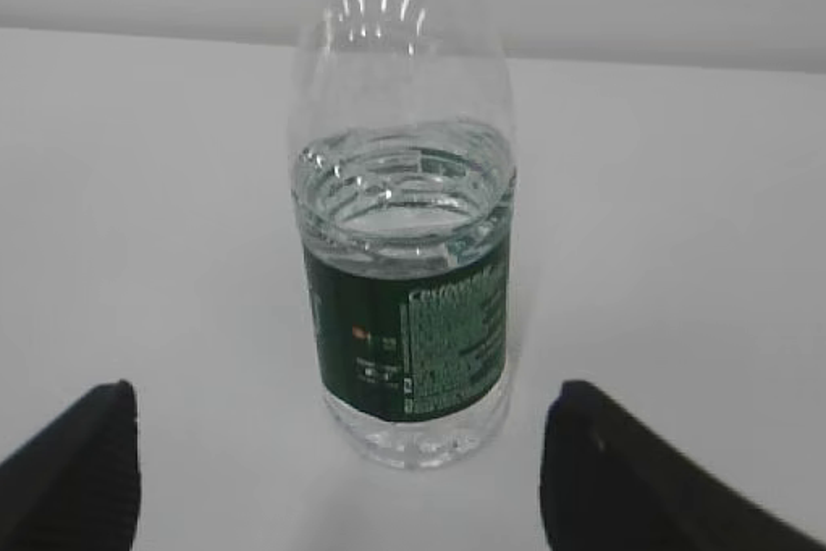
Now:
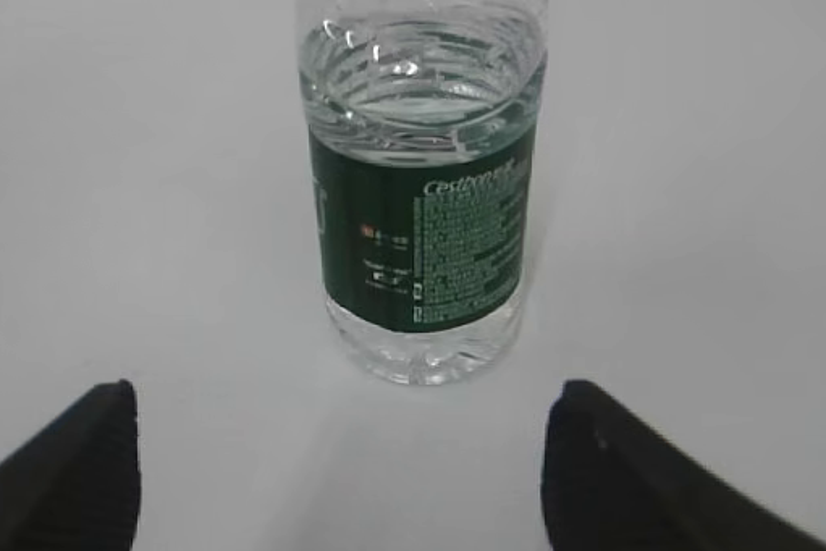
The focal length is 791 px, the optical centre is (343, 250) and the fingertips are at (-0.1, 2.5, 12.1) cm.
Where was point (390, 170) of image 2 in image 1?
[376, 281]
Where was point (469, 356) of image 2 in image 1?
[460, 440]
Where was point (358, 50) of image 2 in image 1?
[345, 170]
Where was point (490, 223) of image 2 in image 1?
[472, 322]
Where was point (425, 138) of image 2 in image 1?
[408, 250]
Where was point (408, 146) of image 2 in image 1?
[392, 259]
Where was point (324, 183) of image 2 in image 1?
[317, 289]
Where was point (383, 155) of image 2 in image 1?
[370, 268]
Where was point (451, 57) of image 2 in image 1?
[431, 174]
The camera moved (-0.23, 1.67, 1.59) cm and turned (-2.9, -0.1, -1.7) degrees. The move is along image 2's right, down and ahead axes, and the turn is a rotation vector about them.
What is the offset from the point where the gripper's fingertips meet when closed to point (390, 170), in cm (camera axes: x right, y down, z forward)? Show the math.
Same point in image 1: (376, 281)
Lens distortion: small
Corrected for the turn = (376, 281) rotated by (2.9, 0.1, 1.7) degrees = (377, 242)
Shift in y = 242 − 170 = 72 px
Pixels from centre = 242 − 250 = -8 px
Depth = (focal length × move down − pixels from centre × move ahead) / shift = (791 × 1.67 − (-8) × 1.59) / 72 = (1320.97 − (-12.72)) / 72 = 1333.69 / 72 = 18.5 cm
Right of the camera = (x − centre x) × depth / focal length = (390 − 343) × 18.5 / 791 = 1.1 cm
Down from the camera = (y − centre y) × depth / focal length = (170 − 250) × 18.5 / 791 = -1.9 cm
Offset = (right, down, depth) − fingertips = (1.1, -1.9, 18.5) − (-0.1, 2.5, 12.1) = (1.2, -4.4, 6.4) cm
Between the fingers? no
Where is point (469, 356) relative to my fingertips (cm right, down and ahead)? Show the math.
Same point in image 1: (460, 440)
Lens distortion: small
Corrected for the turn = (460, 440) rotated by (2.9, 0.1, 1.7) degrees = (455, 402)
Shift in y = 402 − 356 = 46 px
Pixels from centre = 402 − 250 = 152 px
Depth = (focal length × move down − pixels from centre × move ahead) / shift = (791 × 1.67 − 152 × 1.59) / 46 = (1320.97 − 241.68) / 46 = 1079.29 / 46 = 23.5 cm
Right of the camera = (x − centre x) × depth / focal length = (469 − 343) × 23.5 / 791 = 3.7 cm
Down from the camera = (y − centre y) × depth / focal length = (356 − 250) × 23.5 / 791 = 3.1 cm
Offset = (right, down, depth) − fingertips = (3.7, 3.1, 23.5) − (-0.1, 2.5, 12.1) = (3.8, 0.6, 11.4) cm
Between the fingers? no
